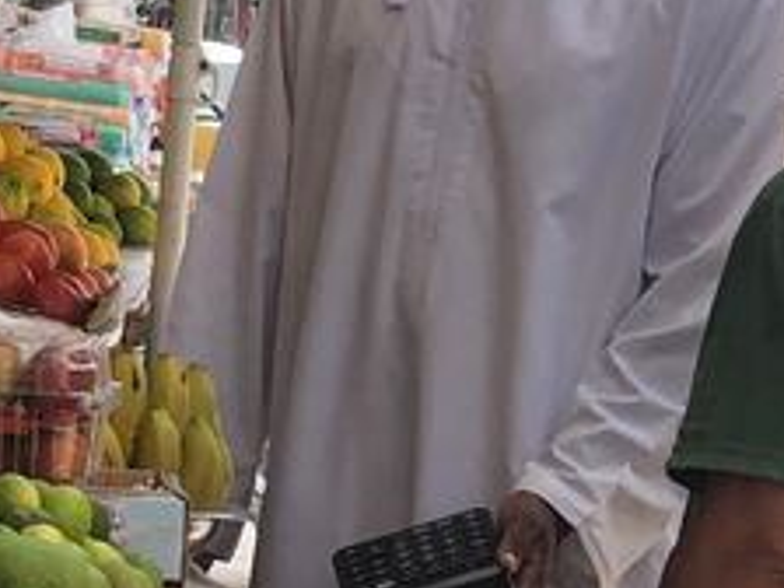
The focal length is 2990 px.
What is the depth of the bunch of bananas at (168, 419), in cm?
415.6
